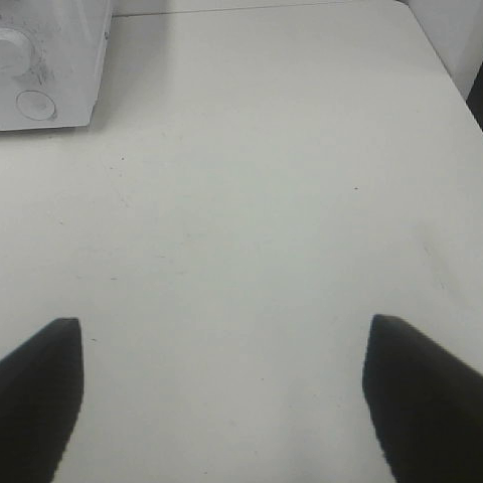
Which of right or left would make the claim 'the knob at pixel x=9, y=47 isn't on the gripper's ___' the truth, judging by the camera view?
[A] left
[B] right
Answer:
B
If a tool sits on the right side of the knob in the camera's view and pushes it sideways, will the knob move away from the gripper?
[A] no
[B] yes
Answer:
B
